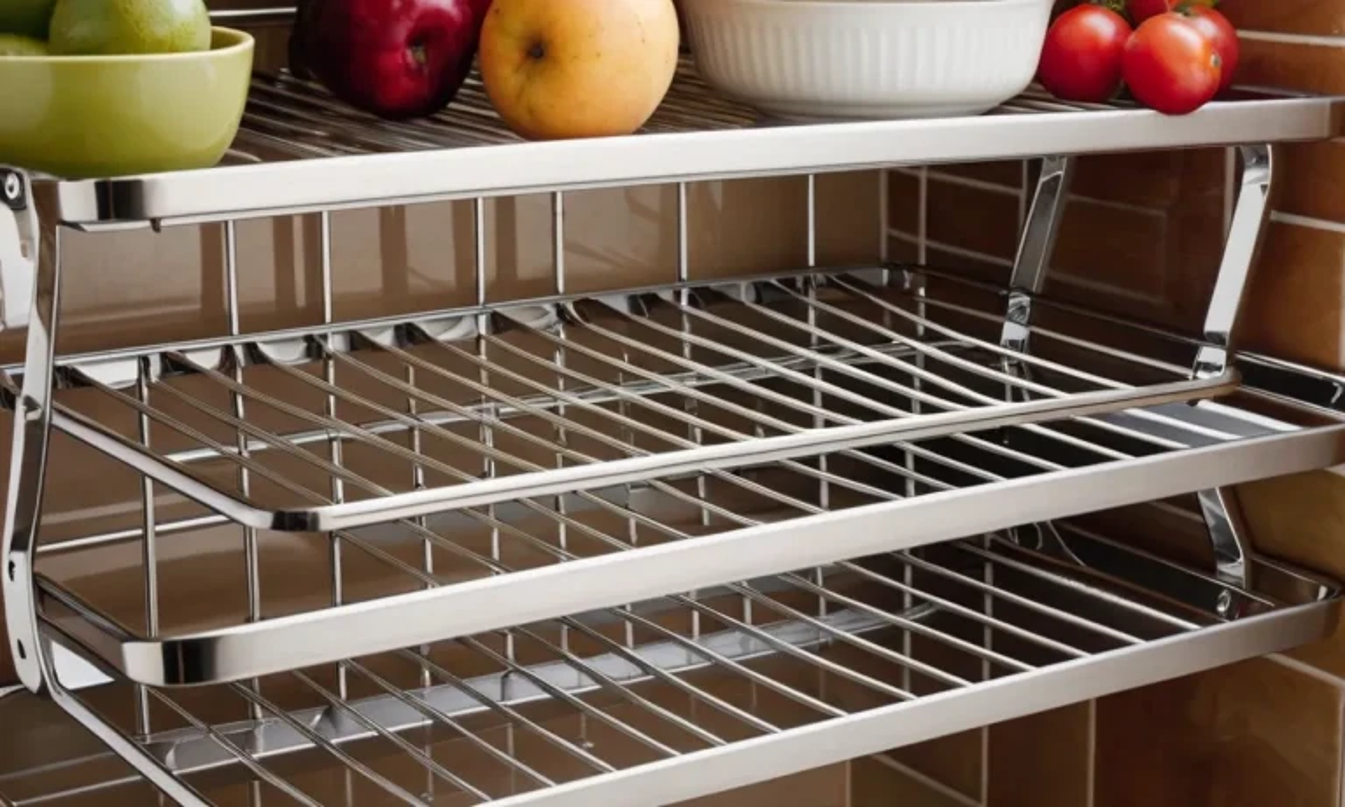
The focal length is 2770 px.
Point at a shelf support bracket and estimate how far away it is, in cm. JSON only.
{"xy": [1219, 347], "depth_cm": 146.7}
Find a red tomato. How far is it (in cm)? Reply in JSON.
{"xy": [1172, 65], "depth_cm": 133.5}
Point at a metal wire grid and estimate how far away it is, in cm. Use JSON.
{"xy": [592, 424], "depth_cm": 159.5}
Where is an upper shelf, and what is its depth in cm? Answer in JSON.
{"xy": [671, 151], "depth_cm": 120.9}
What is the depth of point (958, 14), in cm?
130.6
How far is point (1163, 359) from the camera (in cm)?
154.2
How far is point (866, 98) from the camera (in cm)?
131.1
